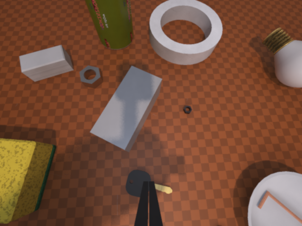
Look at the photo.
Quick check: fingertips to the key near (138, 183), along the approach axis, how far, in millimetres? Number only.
25

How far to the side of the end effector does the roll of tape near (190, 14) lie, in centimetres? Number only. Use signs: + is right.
+6.8

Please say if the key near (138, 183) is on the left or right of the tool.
left

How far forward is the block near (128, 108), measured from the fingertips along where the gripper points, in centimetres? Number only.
2.8

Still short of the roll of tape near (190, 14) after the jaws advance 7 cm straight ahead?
yes

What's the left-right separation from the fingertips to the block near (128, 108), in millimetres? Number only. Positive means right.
-21

